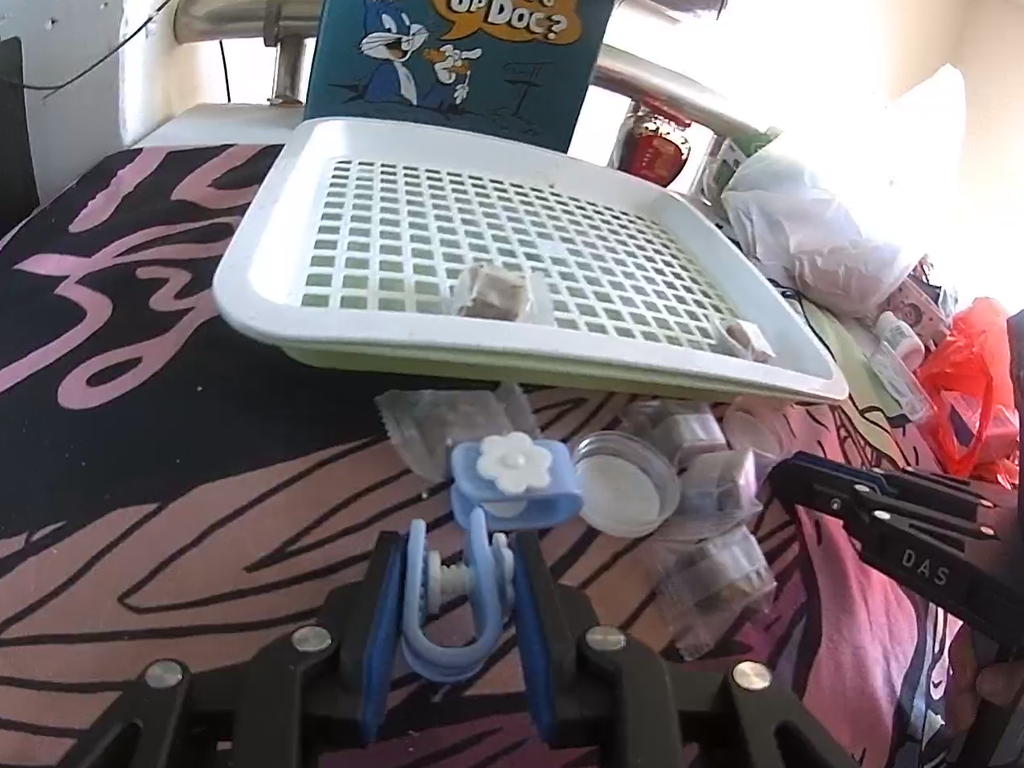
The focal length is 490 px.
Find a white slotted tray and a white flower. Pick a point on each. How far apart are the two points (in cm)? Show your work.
White slotted tray: pixel (364, 224), depth ≈ 24.3 cm
White flower: pixel (511, 459), depth ≈ 14.1 cm
Difference in the image plane ≈ 13.1 cm
Depth difference = 24.3 - 14.1 = 10.2 cm
Total distance = √(difference in the image plane² + depth difference²) = √(13.1² + 10.2²) = 16.6 cm
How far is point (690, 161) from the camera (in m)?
0.559
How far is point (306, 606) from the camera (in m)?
0.121
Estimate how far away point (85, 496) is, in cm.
12.0
